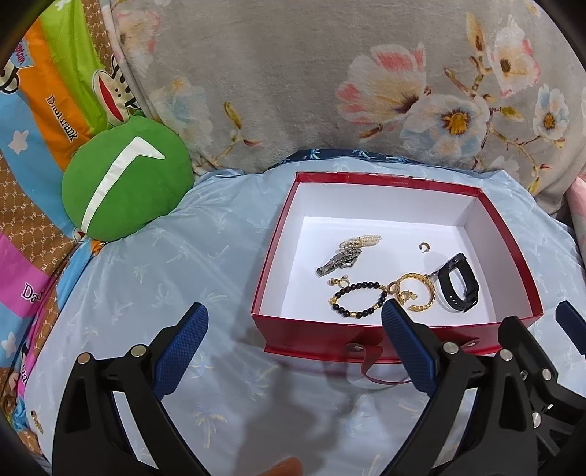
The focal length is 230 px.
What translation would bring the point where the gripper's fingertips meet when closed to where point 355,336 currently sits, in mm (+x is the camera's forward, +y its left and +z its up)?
(42, -53, -49)

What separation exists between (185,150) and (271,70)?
30.8cm

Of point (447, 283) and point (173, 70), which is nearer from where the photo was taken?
point (447, 283)

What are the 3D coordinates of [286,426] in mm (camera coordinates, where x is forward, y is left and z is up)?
(170, 6, -193)

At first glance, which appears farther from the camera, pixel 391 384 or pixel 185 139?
pixel 185 139

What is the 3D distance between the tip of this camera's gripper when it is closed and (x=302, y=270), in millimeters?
191

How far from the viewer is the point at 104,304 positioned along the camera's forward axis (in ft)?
0.945

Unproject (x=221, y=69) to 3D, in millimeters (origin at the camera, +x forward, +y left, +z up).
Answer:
(335, 140, 329)

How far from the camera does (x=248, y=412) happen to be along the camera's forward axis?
183 mm

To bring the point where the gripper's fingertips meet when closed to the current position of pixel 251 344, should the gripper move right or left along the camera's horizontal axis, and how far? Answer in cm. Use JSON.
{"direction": "left", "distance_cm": 4.9}

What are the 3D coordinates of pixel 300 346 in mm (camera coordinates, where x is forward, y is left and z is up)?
(214, -8, -113)

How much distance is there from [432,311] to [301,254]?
20.9 centimetres

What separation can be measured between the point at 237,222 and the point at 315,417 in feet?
1.099

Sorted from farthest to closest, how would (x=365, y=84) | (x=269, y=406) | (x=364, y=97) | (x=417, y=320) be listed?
1. (x=364, y=97)
2. (x=365, y=84)
3. (x=417, y=320)
4. (x=269, y=406)

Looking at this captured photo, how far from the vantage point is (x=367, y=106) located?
0.366 meters

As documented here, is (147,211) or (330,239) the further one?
(147,211)

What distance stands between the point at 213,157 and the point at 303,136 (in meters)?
0.236

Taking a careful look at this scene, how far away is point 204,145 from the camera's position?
0.499 m

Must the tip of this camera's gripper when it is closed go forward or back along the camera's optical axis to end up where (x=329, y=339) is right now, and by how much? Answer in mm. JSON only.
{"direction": "forward", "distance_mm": 55}

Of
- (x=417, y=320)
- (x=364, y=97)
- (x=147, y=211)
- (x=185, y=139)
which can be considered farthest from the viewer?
(x=185, y=139)

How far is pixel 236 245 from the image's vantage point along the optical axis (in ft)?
1.214

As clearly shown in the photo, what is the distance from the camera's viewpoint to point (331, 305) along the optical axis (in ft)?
0.902

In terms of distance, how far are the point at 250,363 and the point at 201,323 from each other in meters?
0.168

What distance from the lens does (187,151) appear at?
20.25 inches

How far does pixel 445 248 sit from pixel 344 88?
338 mm

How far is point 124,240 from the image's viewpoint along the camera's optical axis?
1.370ft

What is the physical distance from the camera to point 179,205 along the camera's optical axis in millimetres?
488
